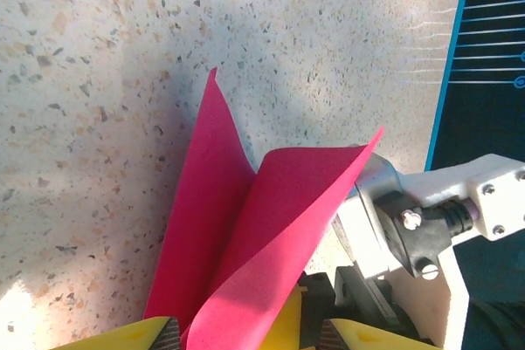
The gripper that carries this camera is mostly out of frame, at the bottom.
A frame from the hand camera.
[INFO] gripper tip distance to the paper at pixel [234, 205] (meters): 0.064
